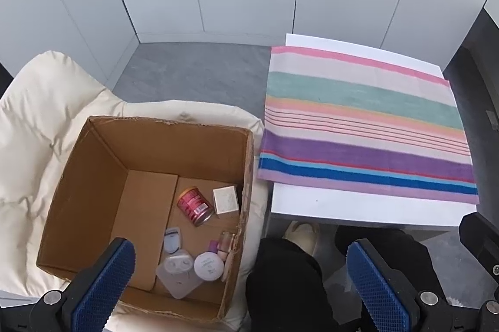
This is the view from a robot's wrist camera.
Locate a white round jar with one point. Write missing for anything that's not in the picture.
(208, 266)

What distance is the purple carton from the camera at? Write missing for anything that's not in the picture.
missing

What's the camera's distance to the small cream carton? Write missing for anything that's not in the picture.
Roughly 513 mm.

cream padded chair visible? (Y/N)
Y

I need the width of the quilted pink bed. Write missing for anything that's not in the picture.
missing

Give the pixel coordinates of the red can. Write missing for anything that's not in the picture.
(194, 206)

